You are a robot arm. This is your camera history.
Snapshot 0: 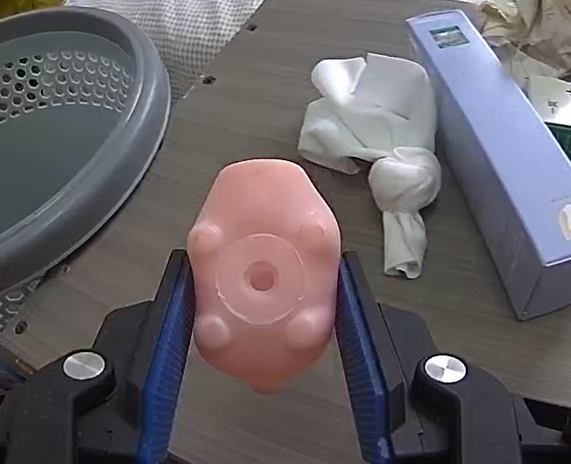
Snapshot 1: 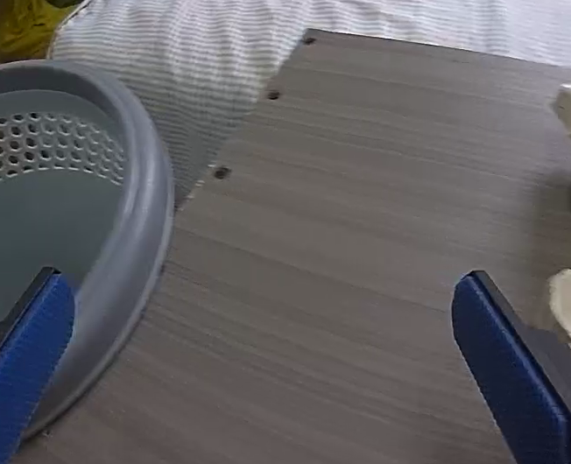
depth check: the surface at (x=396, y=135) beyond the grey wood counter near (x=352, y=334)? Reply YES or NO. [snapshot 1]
YES

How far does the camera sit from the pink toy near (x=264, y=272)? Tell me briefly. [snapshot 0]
Maybe 4.2 in.

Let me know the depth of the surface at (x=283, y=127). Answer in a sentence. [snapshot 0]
It's 11.2 in away.

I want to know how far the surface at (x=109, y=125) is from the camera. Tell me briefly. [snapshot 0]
Maybe 16.9 in.

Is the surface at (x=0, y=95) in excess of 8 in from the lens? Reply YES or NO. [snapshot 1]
YES

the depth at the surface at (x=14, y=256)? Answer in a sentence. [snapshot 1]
The depth is 16.5 in.

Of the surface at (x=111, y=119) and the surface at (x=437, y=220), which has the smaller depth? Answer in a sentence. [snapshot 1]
The surface at (x=437, y=220) is the nearer one.

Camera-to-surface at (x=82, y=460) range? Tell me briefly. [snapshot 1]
Approximately 7.4 in.

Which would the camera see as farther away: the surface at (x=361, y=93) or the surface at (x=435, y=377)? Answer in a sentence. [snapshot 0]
It would be the surface at (x=361, y=93).

